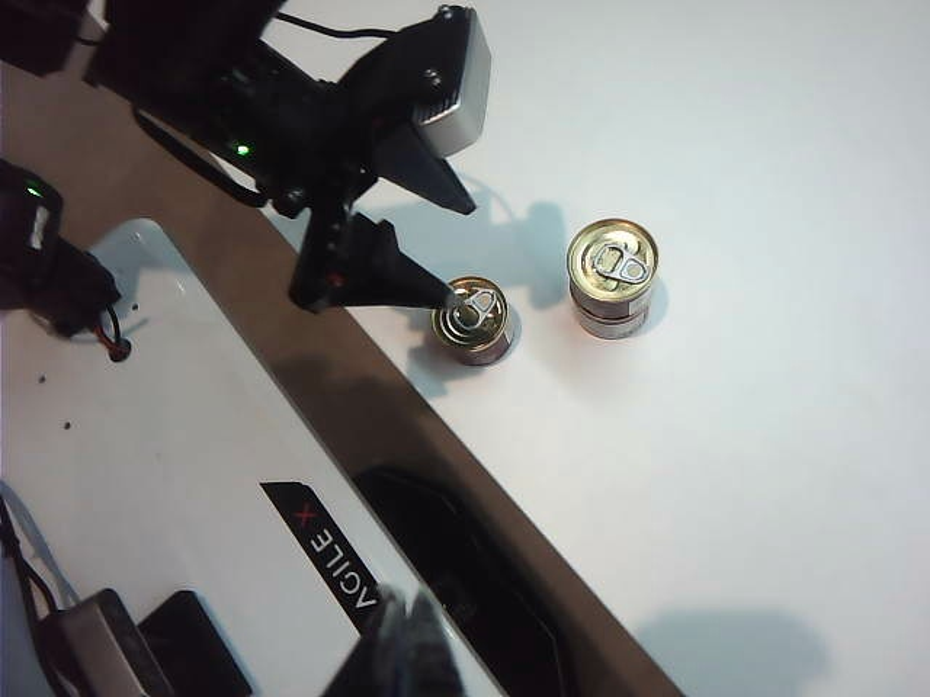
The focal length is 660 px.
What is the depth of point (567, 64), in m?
0.53
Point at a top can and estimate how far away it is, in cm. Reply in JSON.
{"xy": [612, 254], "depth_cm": 39.8}
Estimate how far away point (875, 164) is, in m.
0.46
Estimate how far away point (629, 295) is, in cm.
38.8
